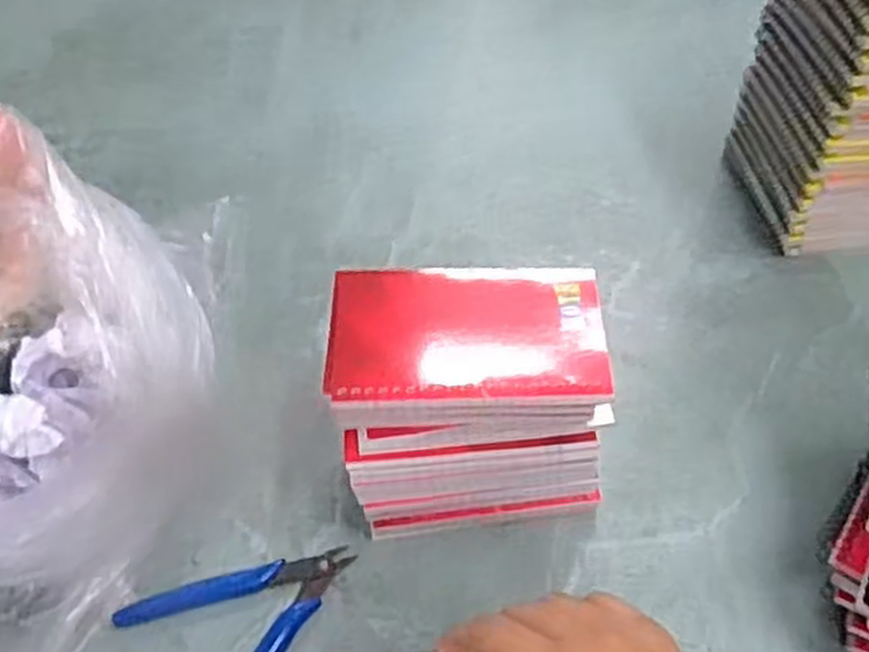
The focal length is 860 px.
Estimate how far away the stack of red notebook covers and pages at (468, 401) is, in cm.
46.6
